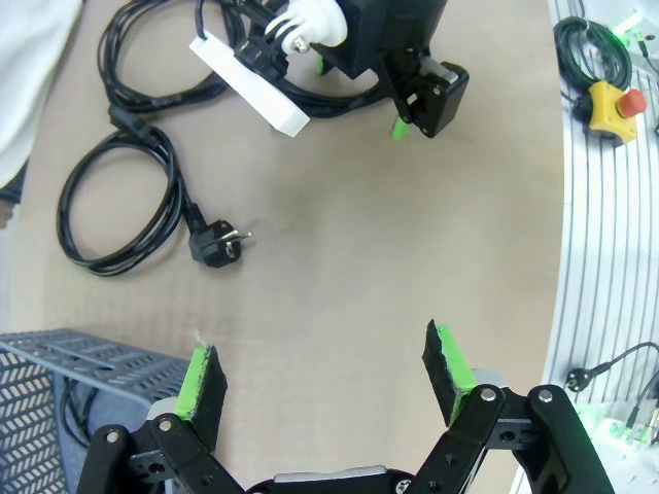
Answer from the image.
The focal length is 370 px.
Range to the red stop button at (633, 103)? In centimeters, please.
36.4 centimetres

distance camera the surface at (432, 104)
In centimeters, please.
23.2 centimetres

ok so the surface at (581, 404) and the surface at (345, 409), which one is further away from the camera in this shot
the surface at (581, 404)

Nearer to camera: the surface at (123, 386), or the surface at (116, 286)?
the surface at (123, 386)

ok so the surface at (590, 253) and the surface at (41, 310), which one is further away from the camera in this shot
the surface at (590, 253)

